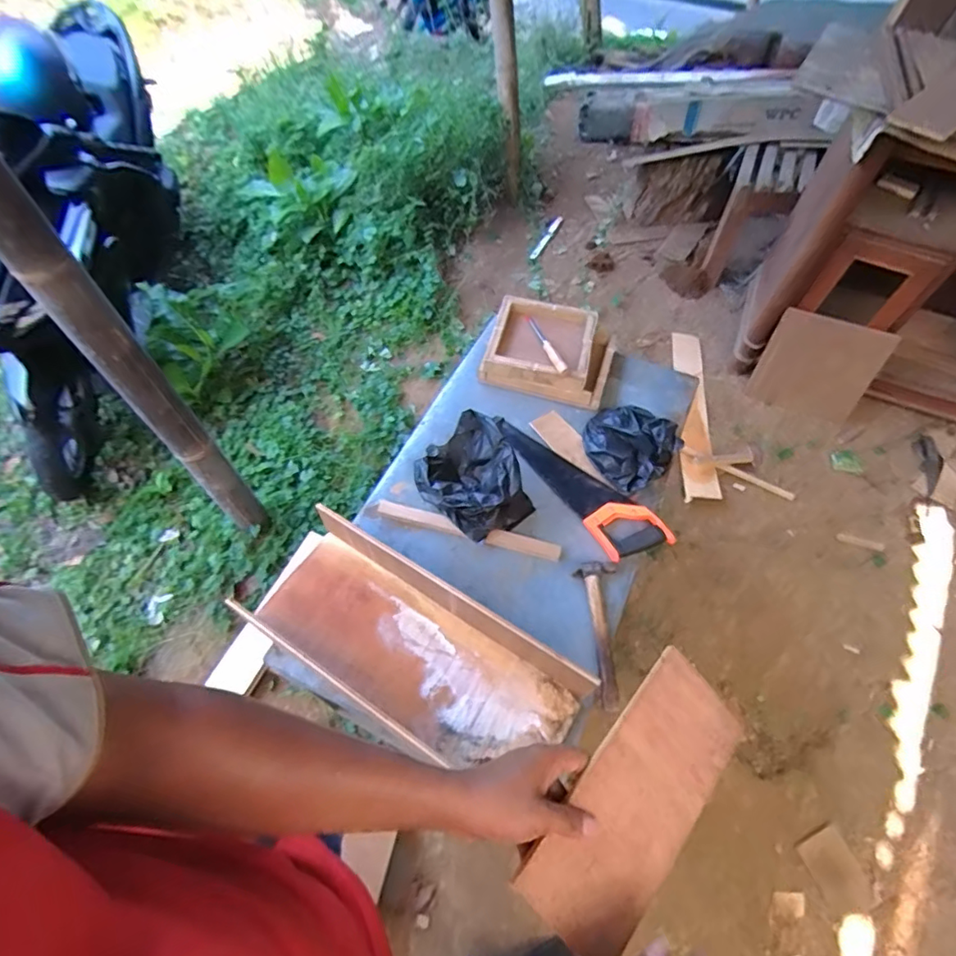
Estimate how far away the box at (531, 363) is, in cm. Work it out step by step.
Edge pixels: (490, 337), (611, 369)
Real size ≈ 28.5 cm
Size in the image = √((611 - 490)² + (369 - 337)²) = 125 px
Focal length ≈ 540 px
Distance = focal length · real size / size in the image = 540 · 28.5 / 125 = 123.1 cm
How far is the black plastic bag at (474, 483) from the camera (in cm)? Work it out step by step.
Edge pixels: (430, 445), (513, 527)
Real size ≈ 22.0 cm
Size in the image = √((513 - 430)² + (527 - 445)²) = 117 px
Distance = focal length · real size / size in the image = 540 · 22.0 / 117 = 101.5 cm
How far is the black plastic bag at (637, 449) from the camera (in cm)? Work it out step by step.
Edge pixels: (604, 478), (675, 423)
Real size ≈ 18.2 cm
Size in the image = √((675 - 604)² + (478 - 423)²) = 90 px
Distance = focal length · real size / size in the image = 540 · 18.2 / 90 = 109.2 cm
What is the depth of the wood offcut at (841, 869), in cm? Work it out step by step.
Edge pixels: (817, 829), (865, 913)
Real size ≈ 21.9 cm
Size in the image = √((865 - 817)² + (913 - 829)²) = 97 px
Distance = focal length · real size / size in the image = 540 · 21.9 / 97 = 121.9 cm
